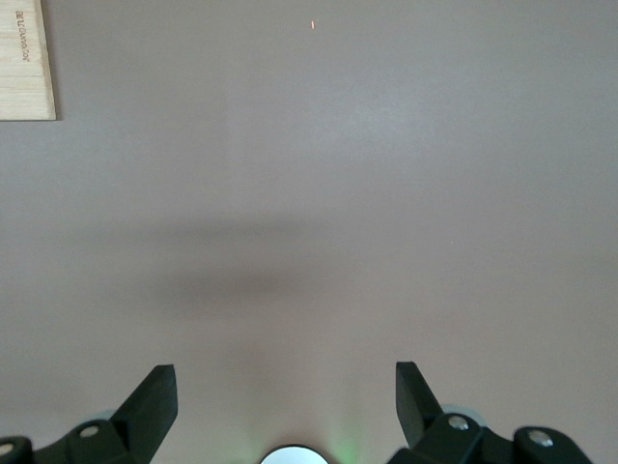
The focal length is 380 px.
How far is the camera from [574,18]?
22.11 inches

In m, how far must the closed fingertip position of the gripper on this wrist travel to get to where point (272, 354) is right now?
0.54

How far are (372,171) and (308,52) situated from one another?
8.25 inches

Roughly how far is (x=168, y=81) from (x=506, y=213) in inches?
23.17

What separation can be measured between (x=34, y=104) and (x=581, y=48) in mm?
857

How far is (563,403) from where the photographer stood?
68.1 centimetres

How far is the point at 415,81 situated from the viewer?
22.90 inches

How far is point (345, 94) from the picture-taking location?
1.925ft

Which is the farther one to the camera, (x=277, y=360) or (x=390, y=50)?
(x=277, y=360)

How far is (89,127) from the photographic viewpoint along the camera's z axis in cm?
60.2

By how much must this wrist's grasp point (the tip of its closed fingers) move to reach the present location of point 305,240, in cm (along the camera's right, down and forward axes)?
(0.1, -4.9, 46.8)

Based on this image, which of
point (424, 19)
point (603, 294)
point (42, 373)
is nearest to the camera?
point (424, 19)

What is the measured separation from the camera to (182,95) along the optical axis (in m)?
0.59

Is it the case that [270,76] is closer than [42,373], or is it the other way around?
[270,76]

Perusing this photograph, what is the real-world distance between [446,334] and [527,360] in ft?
0.52

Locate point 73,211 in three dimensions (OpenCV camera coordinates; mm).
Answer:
(-402, -38, 628)

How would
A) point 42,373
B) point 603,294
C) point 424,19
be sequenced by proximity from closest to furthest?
1. point 424,19
2. point 603,294
3. point 42,373

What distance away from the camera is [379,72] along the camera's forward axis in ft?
1.90

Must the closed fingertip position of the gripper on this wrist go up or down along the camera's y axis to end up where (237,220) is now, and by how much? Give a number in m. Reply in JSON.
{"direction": "up", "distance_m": 0.081}

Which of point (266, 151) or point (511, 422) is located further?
point (511, 422)

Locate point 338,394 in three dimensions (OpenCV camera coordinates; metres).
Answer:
(0.050, 0.296, 0.685)

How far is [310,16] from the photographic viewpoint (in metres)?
0.57

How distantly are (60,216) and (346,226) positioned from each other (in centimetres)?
48.6

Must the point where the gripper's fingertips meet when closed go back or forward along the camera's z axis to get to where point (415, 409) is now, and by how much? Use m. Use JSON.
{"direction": "back", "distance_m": 0.045}

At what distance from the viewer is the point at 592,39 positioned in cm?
56.7

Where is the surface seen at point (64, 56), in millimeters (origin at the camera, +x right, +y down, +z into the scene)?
(-389, -278, 582)

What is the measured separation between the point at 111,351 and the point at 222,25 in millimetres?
590
